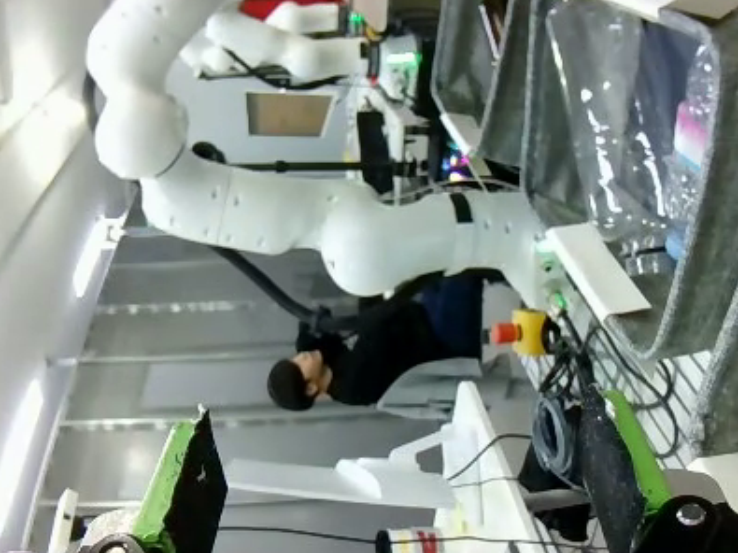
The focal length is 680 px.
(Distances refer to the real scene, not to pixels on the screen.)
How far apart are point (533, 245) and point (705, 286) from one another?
55.0 cm

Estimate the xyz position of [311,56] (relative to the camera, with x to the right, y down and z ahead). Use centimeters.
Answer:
(-12.1, -46.2, 138.1)

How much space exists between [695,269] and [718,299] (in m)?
0.030

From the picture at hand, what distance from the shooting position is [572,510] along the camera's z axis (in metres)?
0.971

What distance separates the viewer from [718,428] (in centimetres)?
31.4

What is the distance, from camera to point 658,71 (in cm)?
50.1

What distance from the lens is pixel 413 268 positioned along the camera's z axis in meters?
0.902

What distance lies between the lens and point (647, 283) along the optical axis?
446mm

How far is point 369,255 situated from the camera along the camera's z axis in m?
0.882

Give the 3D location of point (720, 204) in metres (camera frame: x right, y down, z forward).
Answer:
(0.185, -0.037, 0.325)

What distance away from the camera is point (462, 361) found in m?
1.449

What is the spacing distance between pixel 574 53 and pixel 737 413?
36.3 cm

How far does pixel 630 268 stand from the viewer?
0.466 m

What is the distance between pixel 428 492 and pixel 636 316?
0.614 meters

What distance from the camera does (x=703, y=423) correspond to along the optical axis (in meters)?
0.314

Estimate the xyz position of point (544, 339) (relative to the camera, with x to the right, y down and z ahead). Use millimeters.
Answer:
(225, 80, 852)
